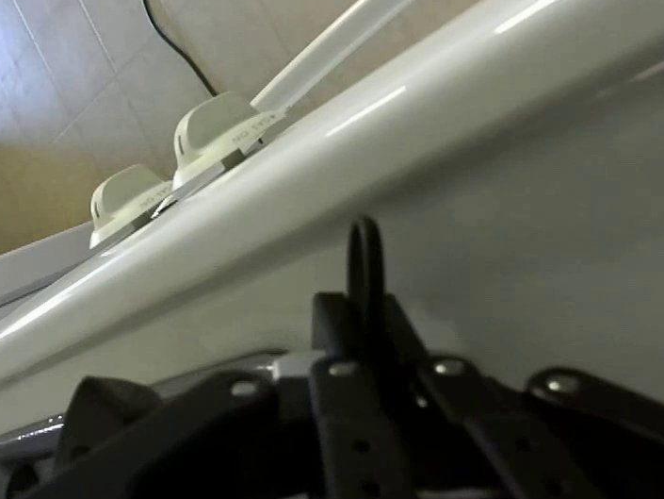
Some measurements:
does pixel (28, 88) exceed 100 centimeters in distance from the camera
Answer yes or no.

Yes.

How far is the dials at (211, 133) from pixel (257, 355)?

Approx. 10.4 centimeters.

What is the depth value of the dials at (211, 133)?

Approx. 28.7 centimeters.

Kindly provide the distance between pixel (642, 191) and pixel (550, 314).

Approx. 3.6 centimeters.

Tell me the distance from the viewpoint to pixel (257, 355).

Approx. 23.1 centimeters.

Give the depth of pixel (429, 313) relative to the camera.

Approx. 18.9 centimeters.

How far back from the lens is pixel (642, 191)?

Approx. 15.0 centimeters.

